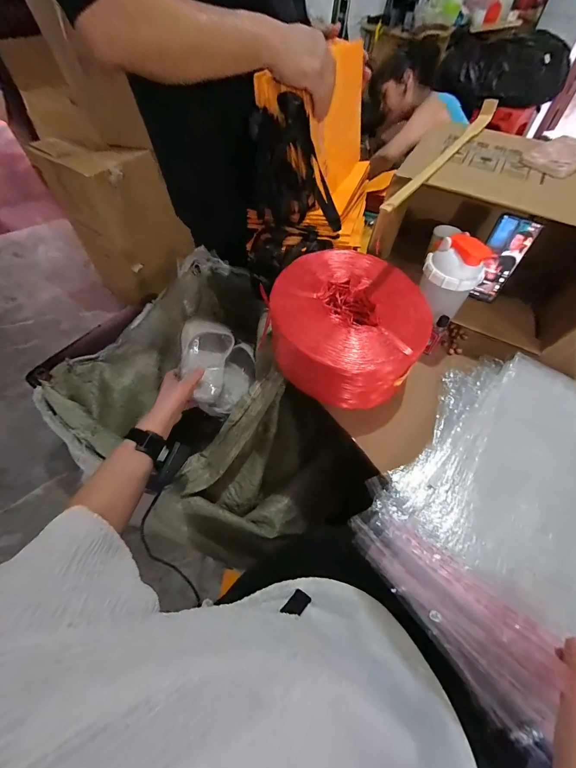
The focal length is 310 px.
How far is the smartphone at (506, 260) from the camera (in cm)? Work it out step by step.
Edge pixels: (524, 217), (470, 296)
Actual span across the view ≈ 19.3 cm
Apparent span = √((524 - 470)² + (296 - 217)²) = 96 px
Distance from the camera = focal length × actual span / apparent span = 310 × 19.3 / 96 = 62.3 cm
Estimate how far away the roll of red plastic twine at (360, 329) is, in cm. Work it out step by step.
Edge pixels: (271, 329), (432, 329)
Actual span across the view ≈ 30.6 cm
Apparent span = 432 - 271 = 161 px
Distance from the camera = focal length × actual span / apparent span = 310 × 30.6 / 161 = 58.9 cm
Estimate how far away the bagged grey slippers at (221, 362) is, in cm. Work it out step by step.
Edge pixels: (216, 322), (216, 416)
Actual span across the view ≈ 21.1 cm
Apparent span = 416 - 322 = 94 px
Distance from the camera = focal length × actual span / apparent span = 310 × 21.1 / 94 = 69.6 cm
